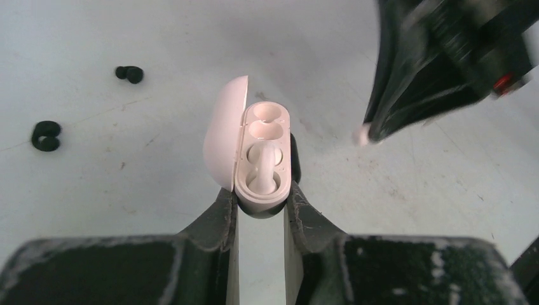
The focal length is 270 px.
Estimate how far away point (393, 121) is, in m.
0.21
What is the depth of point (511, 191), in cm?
29.2
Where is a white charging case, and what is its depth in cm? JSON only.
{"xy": [246, 152], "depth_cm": 12.4}
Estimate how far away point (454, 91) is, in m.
0.18
